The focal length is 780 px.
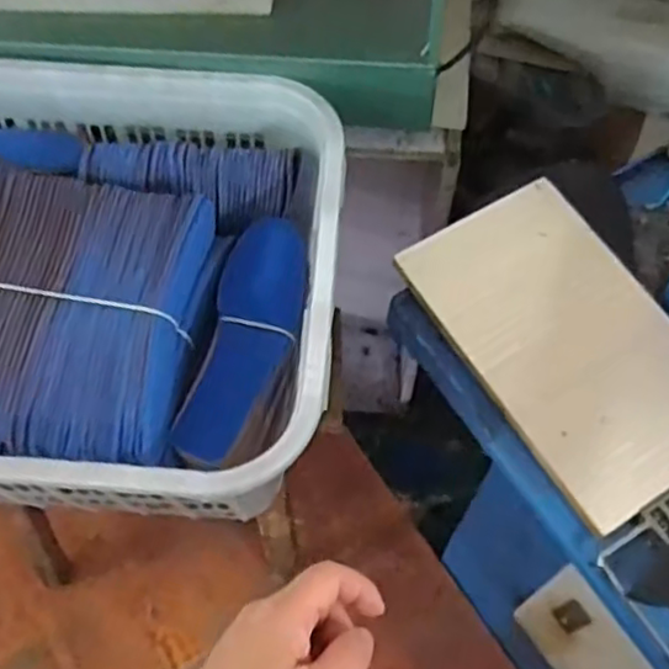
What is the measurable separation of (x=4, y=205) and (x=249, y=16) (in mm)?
298

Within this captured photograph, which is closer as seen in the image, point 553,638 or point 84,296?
point 84,296

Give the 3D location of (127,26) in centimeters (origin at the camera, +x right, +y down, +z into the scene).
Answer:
(-20.4, -30.4, 76.2)

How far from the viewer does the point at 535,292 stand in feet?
2.369

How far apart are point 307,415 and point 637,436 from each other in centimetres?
28.7

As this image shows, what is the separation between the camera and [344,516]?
1.317 meters

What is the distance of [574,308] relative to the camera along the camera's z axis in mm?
714

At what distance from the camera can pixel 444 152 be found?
2.846 feet

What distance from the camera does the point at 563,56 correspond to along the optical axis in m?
1.077

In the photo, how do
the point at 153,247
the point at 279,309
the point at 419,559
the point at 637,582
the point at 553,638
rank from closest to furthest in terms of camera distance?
the point at 637,582
the point at 153,247
the point at 279,309
the point at 553,638
the point at 419,559

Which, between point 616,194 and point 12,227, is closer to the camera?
point 12,227

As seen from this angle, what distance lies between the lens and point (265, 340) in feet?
2.389

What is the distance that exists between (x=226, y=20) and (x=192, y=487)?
456 millimetres

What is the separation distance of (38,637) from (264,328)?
750mm

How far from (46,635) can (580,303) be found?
94.6 centimetres

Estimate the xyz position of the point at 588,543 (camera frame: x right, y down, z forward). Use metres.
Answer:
(0.205, 0.169, 0.637)

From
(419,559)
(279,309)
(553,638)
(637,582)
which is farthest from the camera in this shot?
(419,559)

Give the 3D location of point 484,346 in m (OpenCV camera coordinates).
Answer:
(0.134, 0.011, 0.695)

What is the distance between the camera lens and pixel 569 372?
0.691 metres

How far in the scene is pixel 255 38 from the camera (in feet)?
2.509

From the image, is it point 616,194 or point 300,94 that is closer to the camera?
point 300,94

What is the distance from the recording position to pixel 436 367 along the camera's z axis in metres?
0.712

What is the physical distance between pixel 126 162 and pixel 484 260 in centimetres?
35.9
